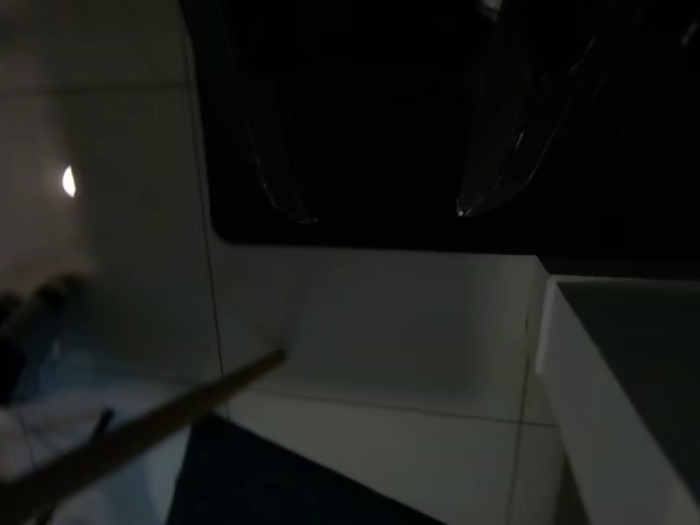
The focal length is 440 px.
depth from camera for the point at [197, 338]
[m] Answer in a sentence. In camera coordinates, the point at [197, 338] has a depth of 0.876 meters.
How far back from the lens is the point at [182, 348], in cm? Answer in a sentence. The distance from the camera to the point at [182, 348] is 89.3 centimeters.
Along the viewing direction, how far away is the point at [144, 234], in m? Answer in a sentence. The camera sees the point at [144, 234] at a depth of 0.846 meters.
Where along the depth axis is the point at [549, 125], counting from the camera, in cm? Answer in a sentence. The point at [549, 125] sits 6.7 centimeters from the camera.
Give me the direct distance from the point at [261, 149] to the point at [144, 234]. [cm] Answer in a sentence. distance from the point at [261, 149] to the point at [144, 234] is roughly 86.0 centimeters
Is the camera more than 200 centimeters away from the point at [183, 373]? no
